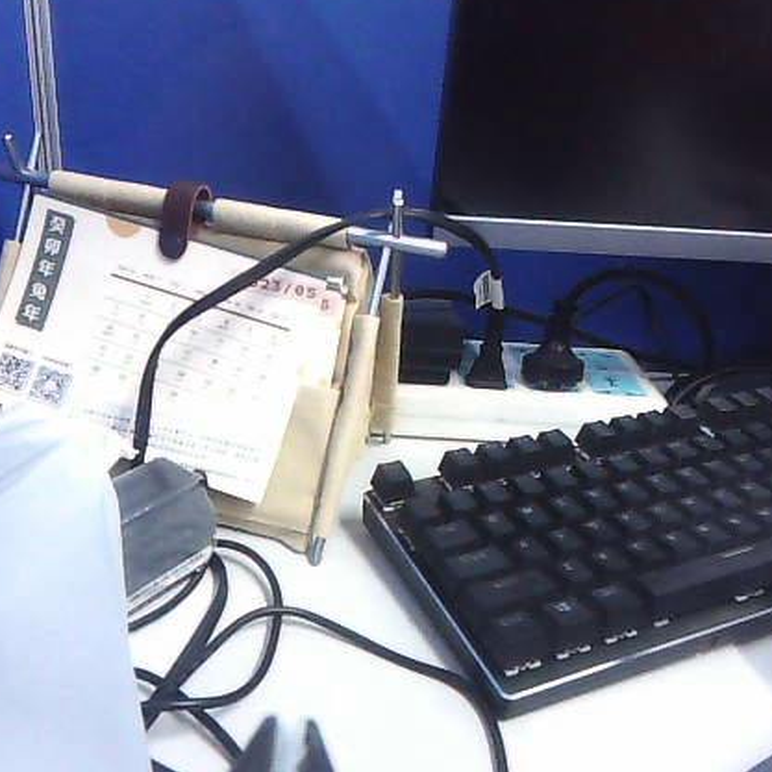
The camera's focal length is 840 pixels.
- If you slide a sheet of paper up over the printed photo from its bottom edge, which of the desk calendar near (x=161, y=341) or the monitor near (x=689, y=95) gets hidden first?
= the desk calendar
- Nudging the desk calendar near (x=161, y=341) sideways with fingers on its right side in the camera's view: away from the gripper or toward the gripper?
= away from the gripper
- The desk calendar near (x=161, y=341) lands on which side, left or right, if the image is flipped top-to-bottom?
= left
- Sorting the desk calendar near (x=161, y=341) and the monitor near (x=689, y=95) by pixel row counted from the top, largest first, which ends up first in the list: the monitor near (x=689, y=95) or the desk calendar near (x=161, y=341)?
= the desk calendar
